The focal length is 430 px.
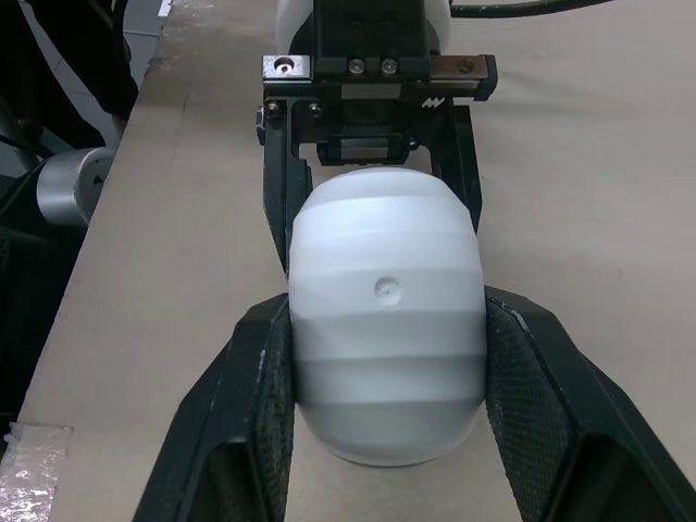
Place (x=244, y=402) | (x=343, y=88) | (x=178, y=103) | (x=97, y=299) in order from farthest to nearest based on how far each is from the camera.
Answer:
(x=178, y=103), (x=97, y=299), (x=343, y=88), (x=244, y=402)

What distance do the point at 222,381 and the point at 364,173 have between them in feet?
0.174

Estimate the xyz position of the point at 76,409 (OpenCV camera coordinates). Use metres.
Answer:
(-0.113, 0.062, 0.178)

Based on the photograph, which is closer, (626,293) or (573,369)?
(573,369)

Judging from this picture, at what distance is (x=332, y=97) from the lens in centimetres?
14.3

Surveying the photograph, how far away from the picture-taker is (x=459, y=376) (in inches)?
3.22

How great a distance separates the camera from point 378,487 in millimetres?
163

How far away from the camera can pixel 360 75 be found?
0.430 ft

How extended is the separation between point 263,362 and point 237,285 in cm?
13.4

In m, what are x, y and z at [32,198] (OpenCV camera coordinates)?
(-0.249, -0.050, 0.335)

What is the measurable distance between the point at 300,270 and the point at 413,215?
26 mm

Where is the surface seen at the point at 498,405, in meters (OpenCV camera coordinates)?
(0.029, 0.028, 0.084)

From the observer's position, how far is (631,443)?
0.059 m

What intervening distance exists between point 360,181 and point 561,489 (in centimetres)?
6.6

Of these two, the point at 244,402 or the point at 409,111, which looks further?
the point at 409,111

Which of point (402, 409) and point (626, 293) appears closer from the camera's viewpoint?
point (402, 409)

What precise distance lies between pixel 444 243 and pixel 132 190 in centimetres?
18.6

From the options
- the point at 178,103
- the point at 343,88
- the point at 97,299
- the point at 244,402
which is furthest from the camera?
the point at 178,103

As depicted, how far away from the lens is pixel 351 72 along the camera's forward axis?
0.428 feet

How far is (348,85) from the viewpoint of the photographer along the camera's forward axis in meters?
0.135

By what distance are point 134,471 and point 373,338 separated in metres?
0.144

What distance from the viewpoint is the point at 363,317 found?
80mm

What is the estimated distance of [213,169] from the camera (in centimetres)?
22.2
